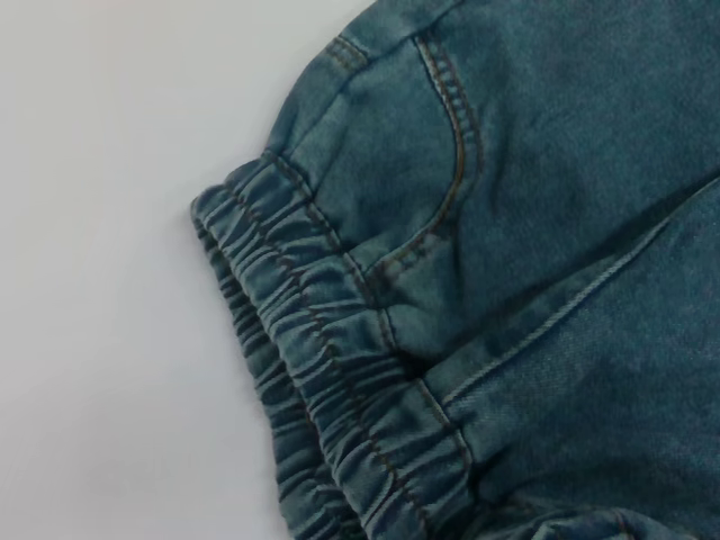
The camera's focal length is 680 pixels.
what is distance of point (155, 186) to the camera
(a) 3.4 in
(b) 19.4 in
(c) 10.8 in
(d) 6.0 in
c
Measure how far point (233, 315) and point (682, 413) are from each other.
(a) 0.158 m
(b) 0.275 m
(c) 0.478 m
a
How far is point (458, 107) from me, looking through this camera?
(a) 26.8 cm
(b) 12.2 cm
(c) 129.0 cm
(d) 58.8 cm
a
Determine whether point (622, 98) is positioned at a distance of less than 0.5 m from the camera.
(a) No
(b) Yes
b
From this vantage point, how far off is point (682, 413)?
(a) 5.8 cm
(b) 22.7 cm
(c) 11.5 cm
b
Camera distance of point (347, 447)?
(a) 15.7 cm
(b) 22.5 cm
b
